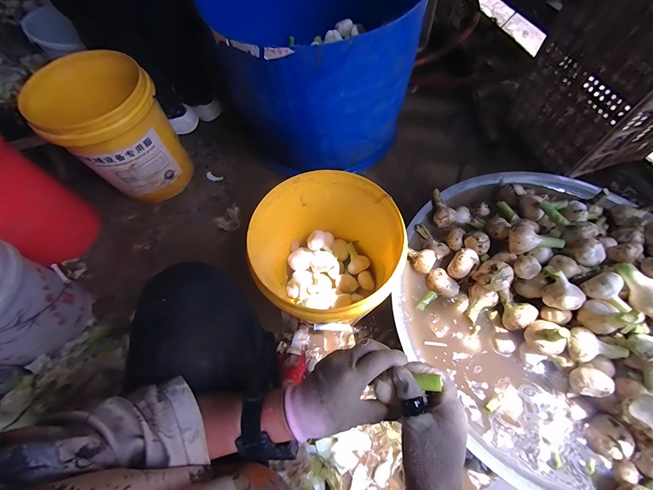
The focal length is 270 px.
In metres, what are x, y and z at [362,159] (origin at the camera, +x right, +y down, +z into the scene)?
(0.122, -0.292, 0.939)

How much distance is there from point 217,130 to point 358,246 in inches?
30.83

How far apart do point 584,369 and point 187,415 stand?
609mm

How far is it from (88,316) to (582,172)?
1546 mm

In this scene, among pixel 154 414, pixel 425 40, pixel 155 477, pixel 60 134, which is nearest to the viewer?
pixel 155 477

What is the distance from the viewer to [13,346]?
609 mm

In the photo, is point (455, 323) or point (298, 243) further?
point (298, 243)

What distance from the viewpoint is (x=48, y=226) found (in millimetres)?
746

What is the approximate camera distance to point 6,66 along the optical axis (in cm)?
120.9

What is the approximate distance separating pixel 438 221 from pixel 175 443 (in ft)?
2.02

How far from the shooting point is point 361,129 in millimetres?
773

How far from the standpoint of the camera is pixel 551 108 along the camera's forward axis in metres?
0.86

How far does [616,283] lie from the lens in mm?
462

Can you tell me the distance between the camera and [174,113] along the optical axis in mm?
1024

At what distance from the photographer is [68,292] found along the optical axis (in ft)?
2.32

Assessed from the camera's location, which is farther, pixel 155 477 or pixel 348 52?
pixel 348 52

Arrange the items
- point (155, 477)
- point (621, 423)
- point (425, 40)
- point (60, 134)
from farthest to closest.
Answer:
1. point (425, 40)
2. point (60, 134)
3. point (621, 423)
4. point (155, 477)

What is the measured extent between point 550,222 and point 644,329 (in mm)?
243

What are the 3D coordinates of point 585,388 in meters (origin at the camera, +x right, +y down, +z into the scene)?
(0.434, 0.240, 0.458)

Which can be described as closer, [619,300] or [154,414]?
[154,414]

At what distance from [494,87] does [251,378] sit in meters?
1.26

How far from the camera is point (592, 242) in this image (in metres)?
0.50

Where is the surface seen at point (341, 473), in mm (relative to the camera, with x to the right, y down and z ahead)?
(31, 487, 585)
